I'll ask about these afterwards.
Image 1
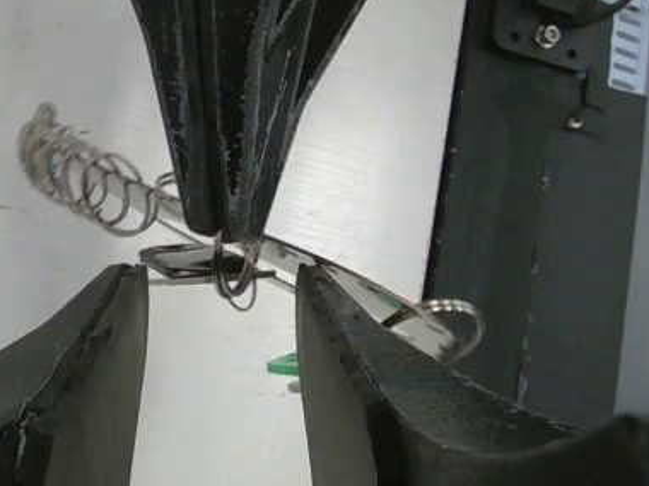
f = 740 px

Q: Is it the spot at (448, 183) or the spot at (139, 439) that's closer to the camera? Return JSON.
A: {"result": "spot at (139, 439)"}
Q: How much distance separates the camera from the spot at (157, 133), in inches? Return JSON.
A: {"result_in": 14.6}
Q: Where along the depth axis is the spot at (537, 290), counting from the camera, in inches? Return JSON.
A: {"result_in": 17.8}
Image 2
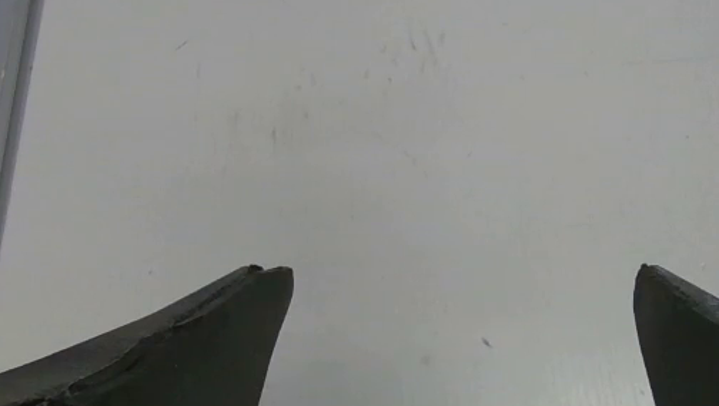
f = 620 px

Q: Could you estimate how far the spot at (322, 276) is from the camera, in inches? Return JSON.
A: {"result_in": 14.9}
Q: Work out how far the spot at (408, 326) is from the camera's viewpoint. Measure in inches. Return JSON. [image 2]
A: {"result_in": 14.1}
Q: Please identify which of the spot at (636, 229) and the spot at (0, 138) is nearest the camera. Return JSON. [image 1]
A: {"result": "spot at (0, 138)"}
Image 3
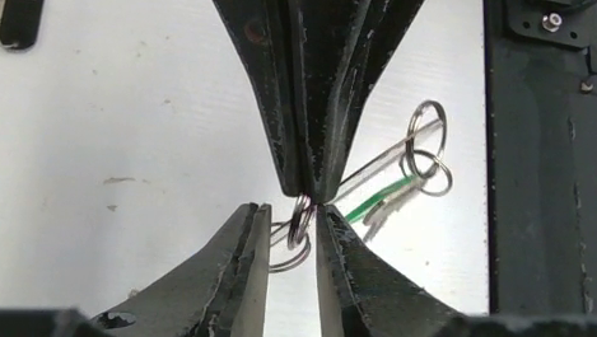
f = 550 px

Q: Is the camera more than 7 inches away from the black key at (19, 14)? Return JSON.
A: {"result": true}
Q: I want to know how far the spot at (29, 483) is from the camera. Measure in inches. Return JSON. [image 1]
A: {"result_in": 2.5}
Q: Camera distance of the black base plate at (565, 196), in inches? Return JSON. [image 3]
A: {"result_in": 14.9}
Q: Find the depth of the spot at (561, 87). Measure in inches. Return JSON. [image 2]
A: {"result_in": 15.2}
